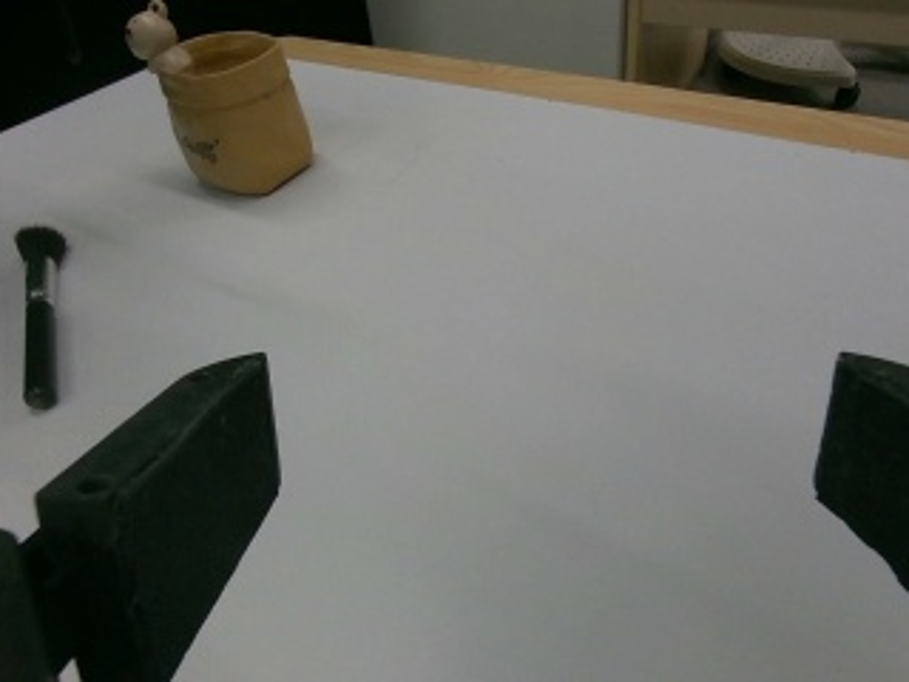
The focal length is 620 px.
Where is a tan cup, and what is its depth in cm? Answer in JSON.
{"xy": [237, 120], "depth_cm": 35.7}
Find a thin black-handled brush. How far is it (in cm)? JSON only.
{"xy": [41, 245], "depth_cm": 35.0}
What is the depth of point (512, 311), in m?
0.29
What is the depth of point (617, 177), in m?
0.36
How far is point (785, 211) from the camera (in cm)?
32.2
